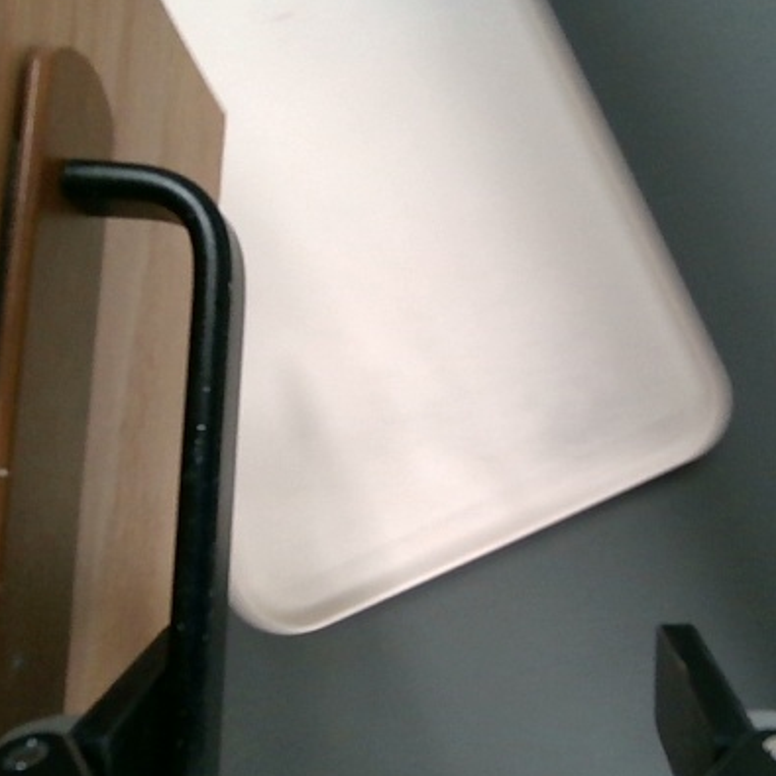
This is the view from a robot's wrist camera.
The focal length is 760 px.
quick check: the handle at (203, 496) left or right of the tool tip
Left

